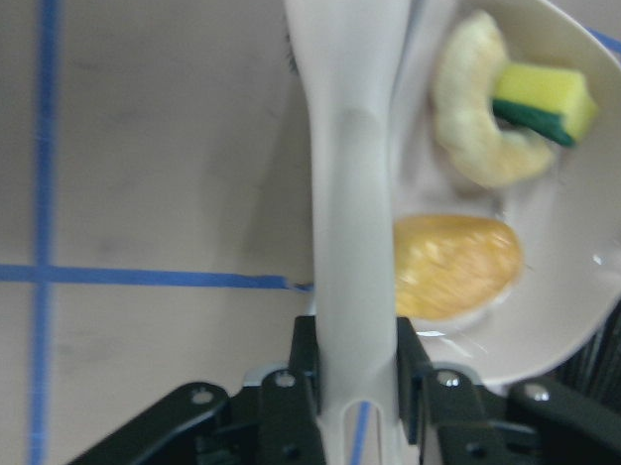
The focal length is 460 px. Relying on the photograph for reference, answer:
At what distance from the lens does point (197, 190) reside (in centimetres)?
29.4

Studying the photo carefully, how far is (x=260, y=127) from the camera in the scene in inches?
11.85

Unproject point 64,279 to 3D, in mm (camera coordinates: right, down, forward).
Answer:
(-144, 27, 276)

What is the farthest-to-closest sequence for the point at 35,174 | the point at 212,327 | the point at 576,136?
the point at 212,327 → the point at 576,136 → the point at 35,174

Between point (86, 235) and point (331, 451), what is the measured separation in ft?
0.68

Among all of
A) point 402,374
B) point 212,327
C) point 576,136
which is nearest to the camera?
point 402,374

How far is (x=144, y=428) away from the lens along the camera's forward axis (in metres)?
0.09

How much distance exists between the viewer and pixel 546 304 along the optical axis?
12.81 inches

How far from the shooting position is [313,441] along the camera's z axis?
3.43 inches

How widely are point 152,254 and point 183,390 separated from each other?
0.658ft

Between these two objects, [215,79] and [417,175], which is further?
[417,175]

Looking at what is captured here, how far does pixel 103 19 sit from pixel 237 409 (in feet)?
0.78

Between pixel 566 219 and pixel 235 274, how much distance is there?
0.787 feet

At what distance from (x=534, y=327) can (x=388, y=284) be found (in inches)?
9.13

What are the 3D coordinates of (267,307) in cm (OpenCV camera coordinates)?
(-3.1, 5.3, 33.0)

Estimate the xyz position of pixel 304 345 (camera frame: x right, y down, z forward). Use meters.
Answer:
(-0.002, 0.032, 0.132)

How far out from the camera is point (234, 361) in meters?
0.33

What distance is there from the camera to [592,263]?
0.32 meters

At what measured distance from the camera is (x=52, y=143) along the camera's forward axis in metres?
0.26

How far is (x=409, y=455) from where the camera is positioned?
213mm

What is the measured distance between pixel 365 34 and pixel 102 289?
0.742 ft

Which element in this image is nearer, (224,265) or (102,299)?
(102,299)

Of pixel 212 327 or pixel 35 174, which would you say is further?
pixel 212 327
